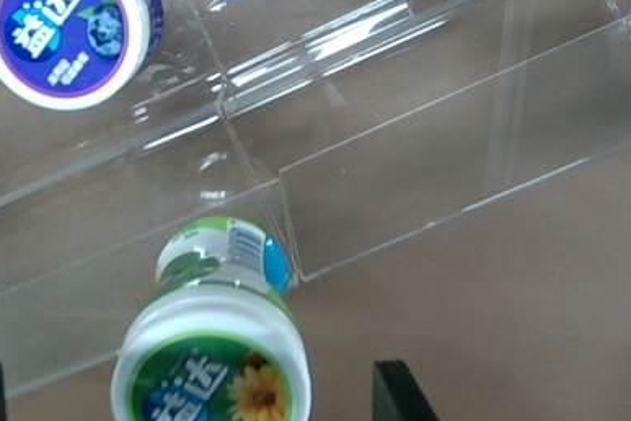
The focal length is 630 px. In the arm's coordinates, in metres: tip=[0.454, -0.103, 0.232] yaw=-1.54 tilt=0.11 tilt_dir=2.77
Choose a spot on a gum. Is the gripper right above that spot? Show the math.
Gum: at (212, 384)
Going straight down, the gripper lands at: (198, 345)
Gap right in the image ≈ 0.003 m
Gap up in the image ≈ -0.012 m
Image right, in the arm's axes = (cos(yaw), sin(yaw)) = (cos(-1.54), sin(-1.54)) = (0.031, -1.000)
Image up, in the arm's axes = (-sin(yaw), cos(yaw)) = (1.000, 0.031)
Move = gap right × image right + gap up × image up = 0.003 × (0.031, -1.000) + (-0.012) × (1.000, 0.031) = (-0.012, -0.003) m
New position = tip + move = (0.454, -0.103) + (-0.012, -0.003) = (0.442, -0.106) m
Distance to move = √((-0.012)² + (-0.003)²) = 0.012 m
Lined up (within 0.02 m)? 0.012 < 0.02, so yes
